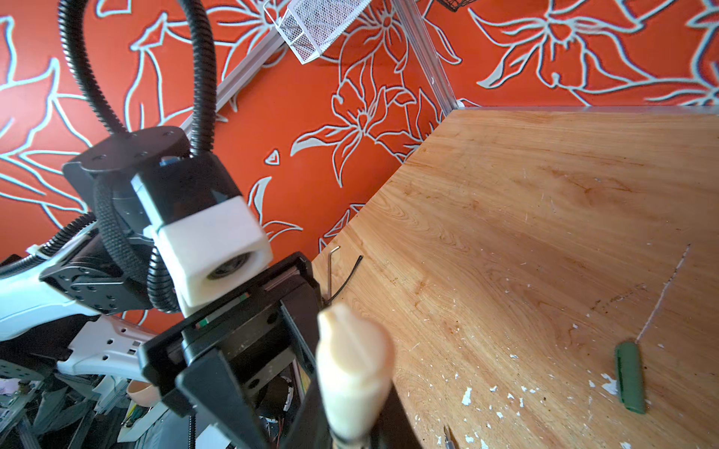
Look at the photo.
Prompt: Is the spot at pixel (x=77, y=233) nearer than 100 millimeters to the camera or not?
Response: no

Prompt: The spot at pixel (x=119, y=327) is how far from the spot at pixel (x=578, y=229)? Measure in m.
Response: 0.661 meters

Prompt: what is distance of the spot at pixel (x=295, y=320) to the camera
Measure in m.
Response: 0.143 meters

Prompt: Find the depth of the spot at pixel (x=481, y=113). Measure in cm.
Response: 64.9 centimeters

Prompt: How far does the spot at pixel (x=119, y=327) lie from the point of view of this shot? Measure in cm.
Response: 35.9 centimeters

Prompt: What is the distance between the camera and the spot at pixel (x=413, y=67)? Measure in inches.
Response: 28.0 inches

